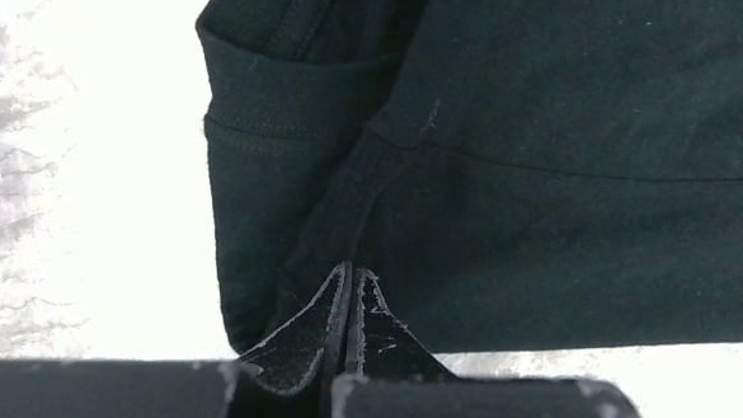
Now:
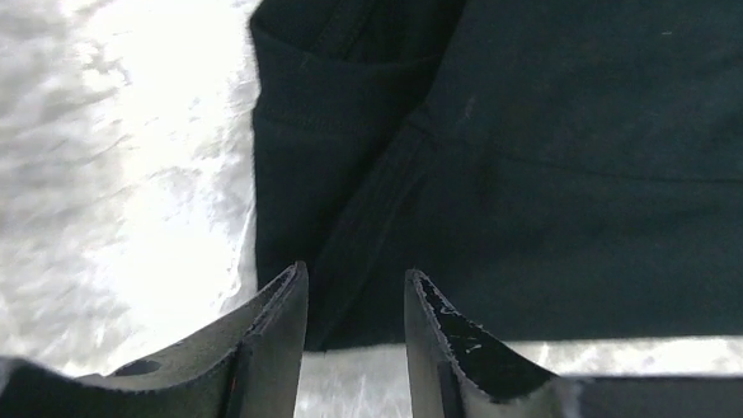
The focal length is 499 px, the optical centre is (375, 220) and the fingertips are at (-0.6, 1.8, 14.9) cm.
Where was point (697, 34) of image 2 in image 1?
[683, 24]
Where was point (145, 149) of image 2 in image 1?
[95, 157]
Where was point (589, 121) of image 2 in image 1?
[566, 119]
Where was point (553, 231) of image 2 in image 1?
[531, 235]
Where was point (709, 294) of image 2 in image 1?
[699, 298]
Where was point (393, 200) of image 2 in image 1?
[359, 206]
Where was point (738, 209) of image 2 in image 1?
[730, 208]
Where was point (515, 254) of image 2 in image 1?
[491, 259]
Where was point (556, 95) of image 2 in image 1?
[529, 94]
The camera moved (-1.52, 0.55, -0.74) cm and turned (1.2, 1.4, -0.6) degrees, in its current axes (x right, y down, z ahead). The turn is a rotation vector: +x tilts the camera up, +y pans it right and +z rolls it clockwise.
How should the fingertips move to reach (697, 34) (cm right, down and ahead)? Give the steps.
In image 1: (683, 24)
Lens distortion: small
With the camera's turn undone = (683, 24) rotated by (-1.2, -1.4, 0.6) degrees = (666, 42)
Shift in x = 666 - 697 = -31 px
Pixels from centre = 666 - 375 = 291 px
Depth = (focal length · move right - pixels from centre · move ahead) / shift = (499 · (-1.52) - 291 · (-0.74)) / (-31) = (-758.48 - (-215.34)) / (-31) = -543.14 / (-31) = 17.5 cm
Right of the camera ≈ 11.5 cm
Down from the camera ≈ -6.6 cm
From the fingertips = (right, down, depth) - fingertips = (11.5, -6.6, 17.5) - (-0.6, 1.8, 14.9) = (12.1, -8.4, 2.6) cm
Between the fingers? no
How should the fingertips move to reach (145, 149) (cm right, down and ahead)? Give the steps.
In image 1: (95, 157)
Lens distortion: small
With the camera's turn undone = (95, 157) rotated by (-1.2, -1.4, 0.6) degrees = (80, 164)
Shift in x = 80 - 145 = -65 px
Pixels from centre = 80 - 375 = -295 px
Depth = (focal length · move right - pixels from centre · move ahead) / shift = (499 · (-1.52) - (-295) · (-0.74)) / (-65) = (-758.48 - 218.3) / (-65) = -976.78 / (-65) = 15.0 cm
Right of the camera = (x - centre x) · depth / focal length = (145 - 375) · 15.0 / 499 = -6.9 cm
Down from the camera = (y - centre y) · depth / focal length = (149 - 220) · 15.0 / 499 = -2.1 cm
From the fingertips = (right, down, depth) - fingertips = (-6.9, -2.1, 15.0) - (-0.6, 1.8, 14.9) = (-6.3, -3.9, 0.1) cm
Between the fingers? no
